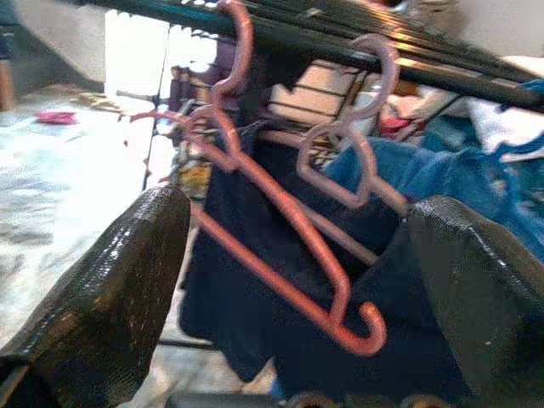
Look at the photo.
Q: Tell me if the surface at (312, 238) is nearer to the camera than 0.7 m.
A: yes
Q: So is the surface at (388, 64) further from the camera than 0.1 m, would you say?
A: yes
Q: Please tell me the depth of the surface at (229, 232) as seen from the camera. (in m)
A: Roughly 0.344 m from the viewpoint.
